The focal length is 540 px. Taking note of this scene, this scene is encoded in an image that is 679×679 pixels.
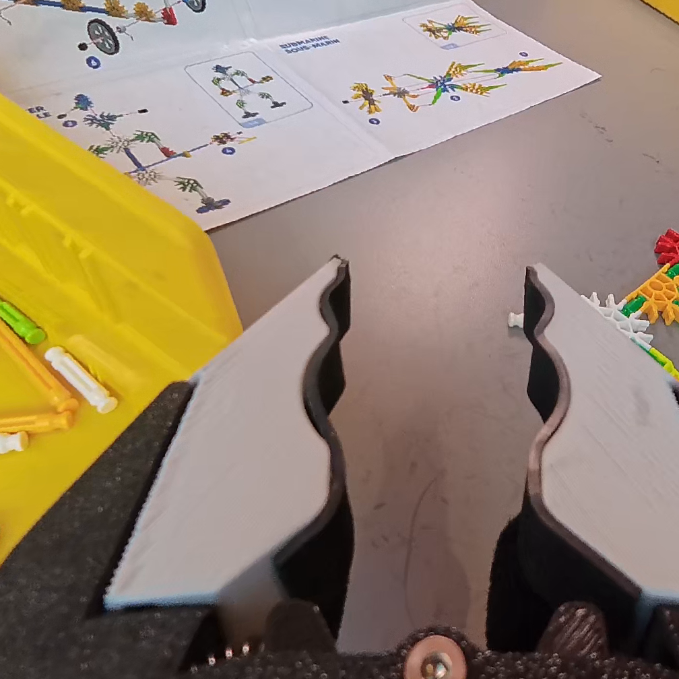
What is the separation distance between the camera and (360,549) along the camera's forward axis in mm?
174

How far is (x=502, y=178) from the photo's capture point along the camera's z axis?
0.940 feet

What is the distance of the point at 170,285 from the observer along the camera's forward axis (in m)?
0.129

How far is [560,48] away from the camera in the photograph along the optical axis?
1.254ft

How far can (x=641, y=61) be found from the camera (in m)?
0.372

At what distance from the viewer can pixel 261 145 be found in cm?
30.6

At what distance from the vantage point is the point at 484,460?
0.619 ft

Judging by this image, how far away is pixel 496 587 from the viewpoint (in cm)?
16.3
